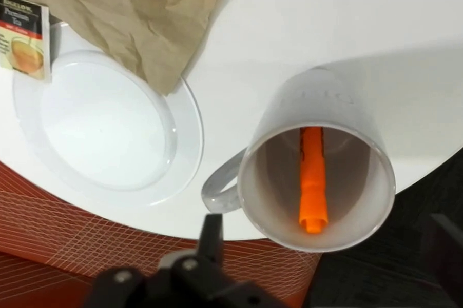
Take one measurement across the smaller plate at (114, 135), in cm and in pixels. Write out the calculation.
True size ≈ 18.3 cm
Edges: (14, 79), (197, 168)
Size in the image = √((197 − 14)² + (168 − 79)²) = 203 px
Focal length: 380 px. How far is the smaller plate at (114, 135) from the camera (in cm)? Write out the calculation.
Depth = focal length × true size / size in the image = 380 × 18.3 / 203 = 34.3 cm
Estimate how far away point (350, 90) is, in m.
0.293
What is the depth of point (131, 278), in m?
0.107
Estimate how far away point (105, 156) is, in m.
0.367
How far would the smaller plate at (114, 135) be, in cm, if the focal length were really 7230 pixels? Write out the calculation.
Depth = focal length × true size / size in the image = 7230 × 18.3 / 203 = 651.8 cm
